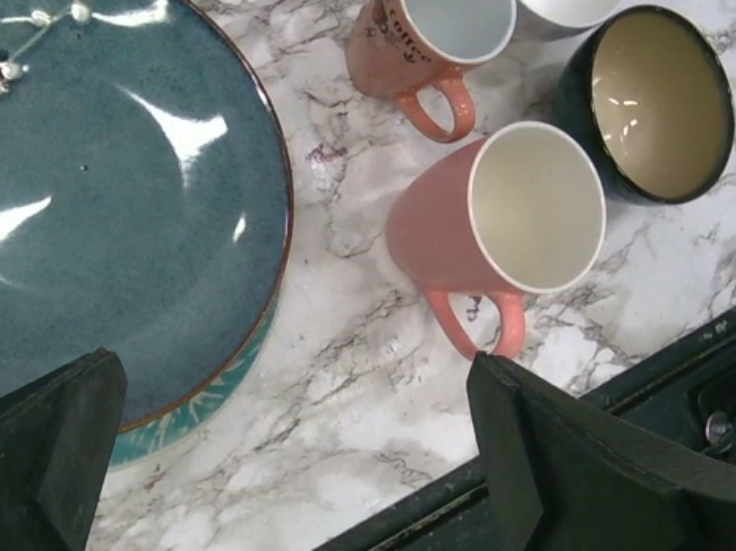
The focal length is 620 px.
Is the surface at (665, 360) more remote from the camera than the surface at (76, 146)?
Answer: yes
From where this photo was taken, how far away is the surface at (698, 104)?
Answer: about 42 cm
How far from the camera would you say the surface at (643, 258) is?
Answer: about 47 cm
What's the distance from my viewpoint to the surface at (38, 452)?
Answer: about 10 cm
Give the depth of the surface at (147, 116) relative to the camera.
Answer: about 28 cm
Determine whether the surface at (157, 254) is located at a distance greater than 13 cm from the camera.
Answer: yes
How far from the surface at (38, 452) is the surface at (698, 104)?
Answer: about 45 cm
Measure the surface at (147, 116) to the surface at (76, 146), straight line.
Answer: about 4 cm
